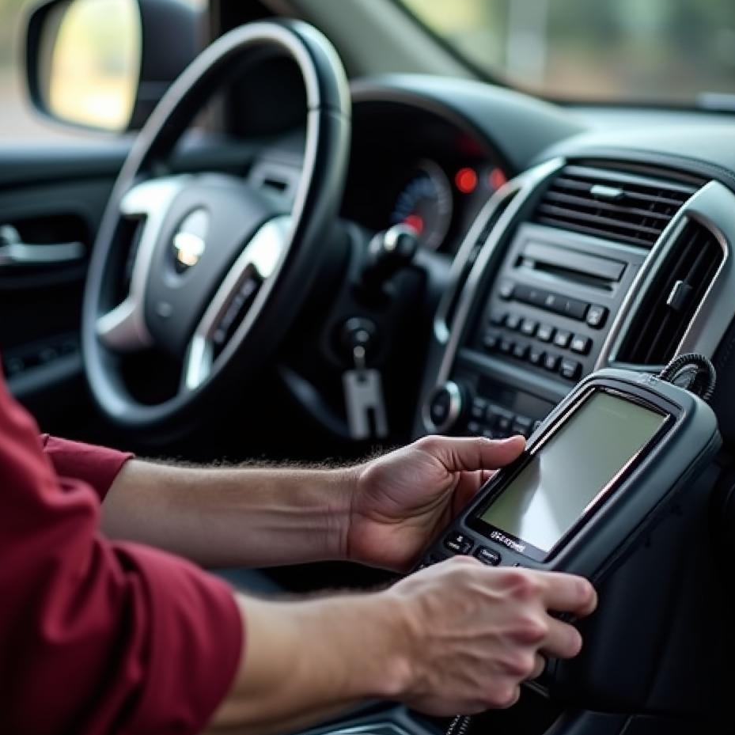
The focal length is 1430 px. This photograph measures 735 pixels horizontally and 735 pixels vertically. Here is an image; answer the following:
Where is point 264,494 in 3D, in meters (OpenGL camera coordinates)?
(-0.10, -0.12, -1.32)

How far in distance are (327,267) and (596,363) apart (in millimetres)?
558

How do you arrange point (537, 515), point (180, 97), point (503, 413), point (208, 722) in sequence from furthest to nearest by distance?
1. point (180, 97)
2. point (503, 413)
3. point (537, 515)
4. point (208, 722)

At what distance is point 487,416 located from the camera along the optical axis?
67.2 inches

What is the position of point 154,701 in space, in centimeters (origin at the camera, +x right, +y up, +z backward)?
(-13, -20, -85)

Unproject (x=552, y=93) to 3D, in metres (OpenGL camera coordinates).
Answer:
(0.33, 0.48, -2.52)

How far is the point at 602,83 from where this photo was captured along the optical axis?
3.13 m

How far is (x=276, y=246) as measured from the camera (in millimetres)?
1873

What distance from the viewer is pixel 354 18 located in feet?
7.90

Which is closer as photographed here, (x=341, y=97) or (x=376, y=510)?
(x=376, y=510)

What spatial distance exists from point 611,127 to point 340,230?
41 centimetres

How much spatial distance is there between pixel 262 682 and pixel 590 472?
38 cm

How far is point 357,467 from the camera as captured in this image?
134cm

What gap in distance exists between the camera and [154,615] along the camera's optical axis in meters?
0.87

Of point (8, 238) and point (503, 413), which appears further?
point (8, 238)

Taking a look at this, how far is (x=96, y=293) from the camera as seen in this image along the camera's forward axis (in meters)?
2.15

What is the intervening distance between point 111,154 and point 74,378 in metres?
0.43

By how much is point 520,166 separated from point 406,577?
3.12 feet

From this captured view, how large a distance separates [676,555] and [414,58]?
126 centimetres

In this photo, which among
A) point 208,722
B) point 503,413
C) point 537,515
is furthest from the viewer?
point 503,413

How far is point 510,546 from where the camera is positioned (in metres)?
1.16

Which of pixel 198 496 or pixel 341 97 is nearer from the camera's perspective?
pixel 198 496

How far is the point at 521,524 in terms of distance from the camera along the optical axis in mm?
1178
